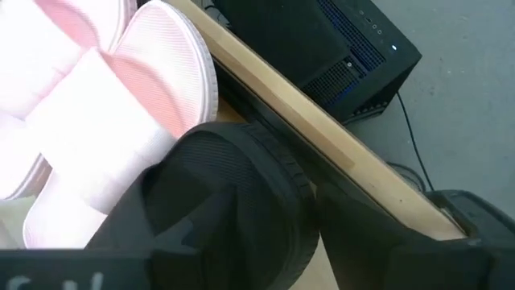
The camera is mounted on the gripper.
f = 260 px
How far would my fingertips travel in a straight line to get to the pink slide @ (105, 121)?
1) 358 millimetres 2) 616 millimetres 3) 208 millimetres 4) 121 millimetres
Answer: 4
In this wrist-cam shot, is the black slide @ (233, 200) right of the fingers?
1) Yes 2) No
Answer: 2
